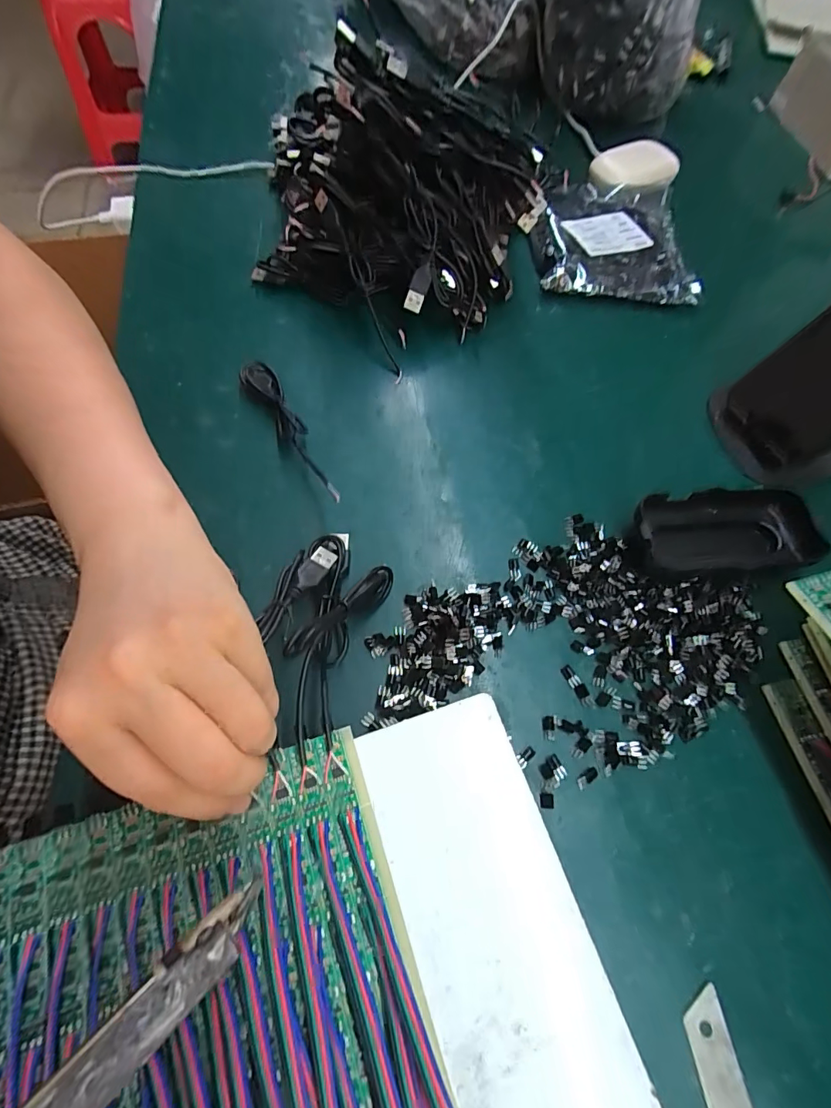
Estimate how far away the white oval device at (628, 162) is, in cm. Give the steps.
Endpoints: (588, 167), (680, 162)
True size ≈ 9.3 cm
Size in pixels = √((680 − 588)² + (167 − 162)²) = 92 px
Focal length ≈ 480 px
Distance from the camera = focal length × true size / size in pixels = 480 × 9.3 / 92 = 48.5 cm
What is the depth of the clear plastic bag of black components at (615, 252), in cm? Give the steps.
Endpoints: (534, 264), (700, 280)
True size ≈ 15.4 cm
Size in pixels = √((700 − 534)² + (280 − 264)²) = 167 px
Distance from the camera = focal length × true size / size in pixels = 480 × 15.4 / 167 = 44.3 cm
